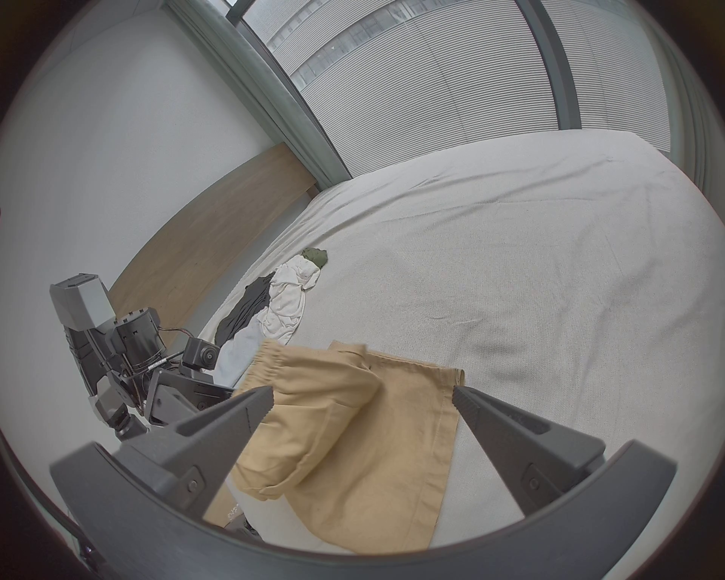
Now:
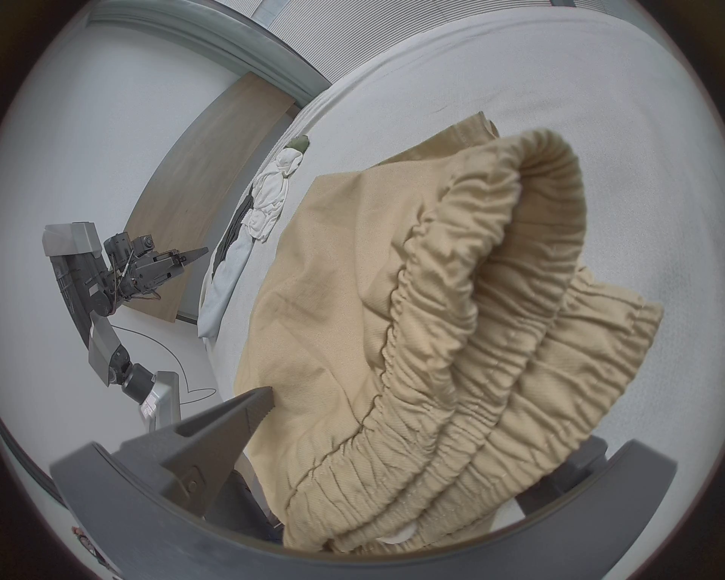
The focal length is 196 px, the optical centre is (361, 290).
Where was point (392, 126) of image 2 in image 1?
[401, 310]
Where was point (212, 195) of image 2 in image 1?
[224, 255]
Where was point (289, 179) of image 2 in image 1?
[306, 295]
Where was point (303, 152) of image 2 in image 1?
[320, 267]
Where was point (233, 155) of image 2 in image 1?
[251, 222]
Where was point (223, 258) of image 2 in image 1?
[231, 338]
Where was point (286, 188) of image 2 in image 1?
[303, 304]
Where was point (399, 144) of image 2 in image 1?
[403, 339]
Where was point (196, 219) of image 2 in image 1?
[203, 275]
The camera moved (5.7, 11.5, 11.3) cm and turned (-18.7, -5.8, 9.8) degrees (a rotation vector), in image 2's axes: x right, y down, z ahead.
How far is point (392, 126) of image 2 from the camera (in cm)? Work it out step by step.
Match in image 1: (401, 310)
Lens distortion: too large to triangulate
Depth by eye ≈ 19.5 cm
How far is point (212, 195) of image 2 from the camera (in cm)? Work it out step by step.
Match in image 1: (224, 255)
Lens distortion: too large to triangulate
Depth by eye ≈ 75.7 cm
